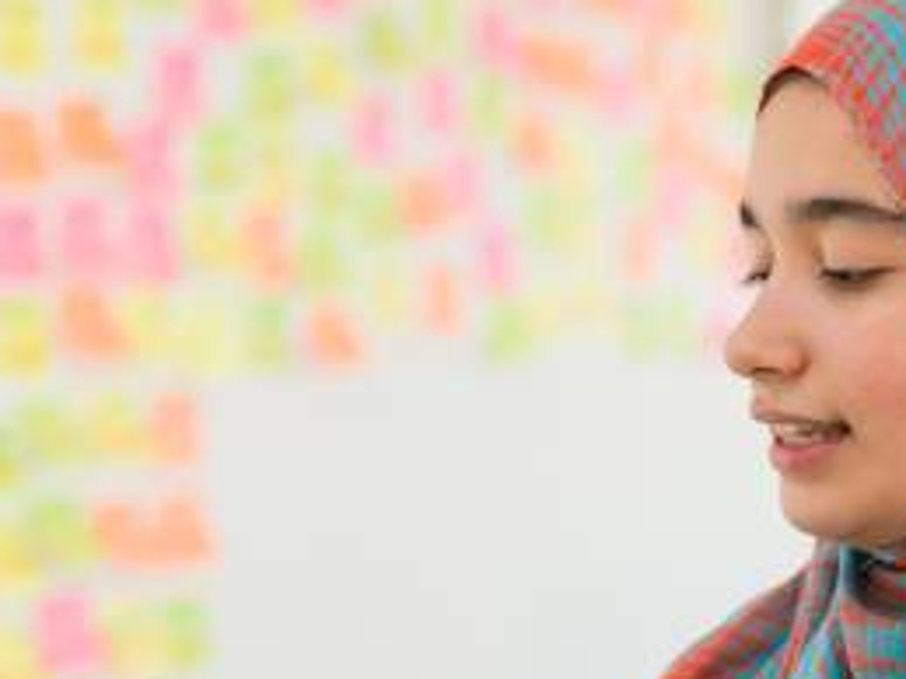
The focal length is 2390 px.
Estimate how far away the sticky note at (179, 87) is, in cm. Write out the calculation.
Edge pixels: (180, 47), (172, 117)
True size ≈ 7.6 cm
Apparent size = √((180 − 172)² + (117 − 47)²) = 70 px
Depth = focal length × true size / apparent size = 2390 × 7.6 / 70 = 259.5 cm
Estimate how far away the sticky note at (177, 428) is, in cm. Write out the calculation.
Edge pixels: (174, 395), (174, 461)
True size ≈ 7.1 cm
Apparent size = 461 − 395 = 66 px
Depth = focal length × true size / apparent size = 2390 × 7.1 / 66 = 257.1 cm
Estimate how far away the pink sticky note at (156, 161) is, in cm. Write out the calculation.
Edge pixels: (153, 120), (153, 191)
True size ≈ 7.7 cm
Apparent size = 191 − 120 = 71 px
Depth = focal length × true size / apparent size = 2390 × 7.7 / 71 = 259.2 cm
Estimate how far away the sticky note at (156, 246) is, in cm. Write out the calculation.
Edge pixels: (152, 205), (154, 279)
True size ≈ 8.0 cm
Apparent size = √((154 − 152)² + (279 − 205)²) = 74 px
Depth = focal length × true size / apparent size = 2390 × 8.0 / 74 = 258.4 cm
